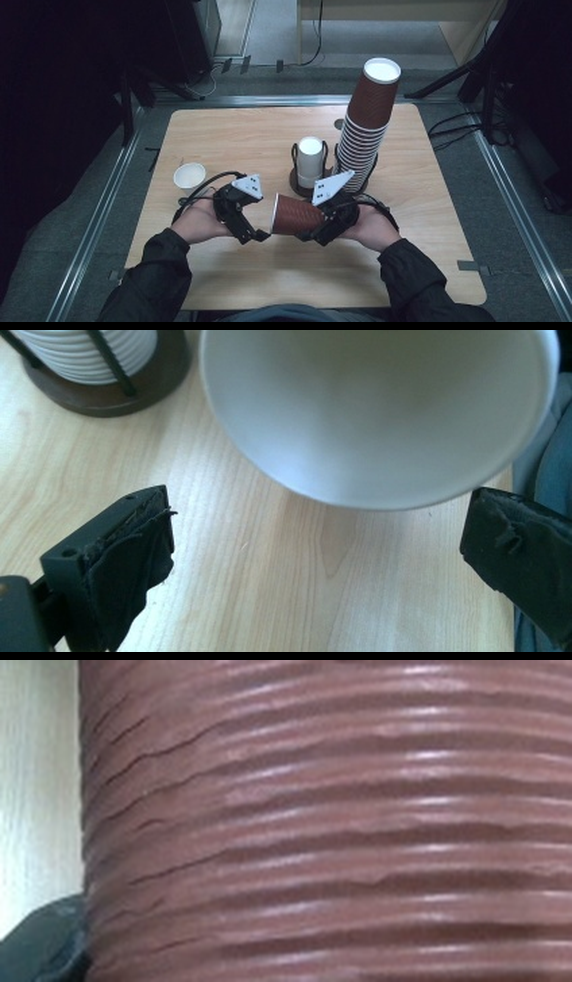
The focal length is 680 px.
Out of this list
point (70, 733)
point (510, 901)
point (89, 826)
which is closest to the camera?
point (510, 901)

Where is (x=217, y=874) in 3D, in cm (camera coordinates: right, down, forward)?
(-0.6, 0.5, 6.2)

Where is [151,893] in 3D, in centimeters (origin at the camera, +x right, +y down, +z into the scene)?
(-1.3, 0.7, 6.7)

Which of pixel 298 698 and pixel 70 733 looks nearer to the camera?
pixel 298 698

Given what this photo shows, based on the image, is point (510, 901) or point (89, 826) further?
point (89, 826)

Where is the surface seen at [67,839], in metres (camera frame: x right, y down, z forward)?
(-0.077, 0.007, 0.242)

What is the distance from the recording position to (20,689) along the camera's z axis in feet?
0.966

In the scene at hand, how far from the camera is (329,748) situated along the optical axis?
0.200 feet

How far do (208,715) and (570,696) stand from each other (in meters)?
0.035

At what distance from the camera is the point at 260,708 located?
6.4 cm

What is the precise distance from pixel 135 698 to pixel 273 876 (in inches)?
1.02

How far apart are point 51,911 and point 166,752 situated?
0.034 m

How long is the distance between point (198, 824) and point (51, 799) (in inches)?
8.10

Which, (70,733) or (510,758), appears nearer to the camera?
(510,758)

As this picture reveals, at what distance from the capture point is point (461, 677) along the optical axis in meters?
0.062

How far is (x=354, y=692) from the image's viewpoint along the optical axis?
0.062m

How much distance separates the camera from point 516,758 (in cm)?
6.1

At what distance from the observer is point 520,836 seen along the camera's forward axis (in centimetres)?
6.0

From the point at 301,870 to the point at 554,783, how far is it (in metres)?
0.025

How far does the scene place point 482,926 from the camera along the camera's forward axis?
56 mm

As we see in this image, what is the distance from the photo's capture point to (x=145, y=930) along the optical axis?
0.067 metres

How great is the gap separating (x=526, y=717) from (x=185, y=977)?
3.9cm

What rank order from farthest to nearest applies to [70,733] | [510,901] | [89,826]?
[70,733] → [89,826] → [510,901]
